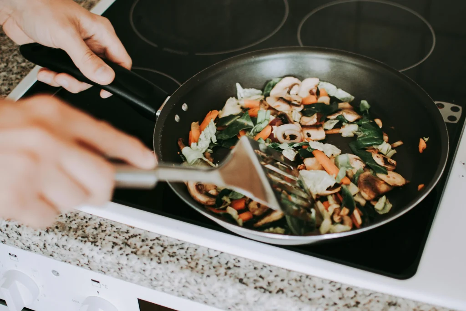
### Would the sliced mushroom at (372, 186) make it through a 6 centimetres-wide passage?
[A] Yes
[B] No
A

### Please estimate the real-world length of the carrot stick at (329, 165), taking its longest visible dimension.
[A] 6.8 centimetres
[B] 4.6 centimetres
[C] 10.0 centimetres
B

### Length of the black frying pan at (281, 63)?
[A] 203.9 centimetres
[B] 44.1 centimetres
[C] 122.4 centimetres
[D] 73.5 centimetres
B

